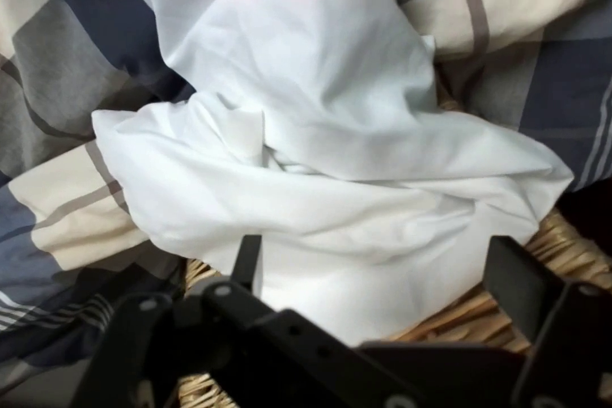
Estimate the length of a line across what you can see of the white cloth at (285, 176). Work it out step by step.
Actual size ≈ 19.7 cm
Edges: (205, 261), (420, 37)
Size in pixels = √((420 - 205)² + (261 - 37)²) = 310 px
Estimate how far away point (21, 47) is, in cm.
26.8
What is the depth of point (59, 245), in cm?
32.5
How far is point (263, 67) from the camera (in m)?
0.205
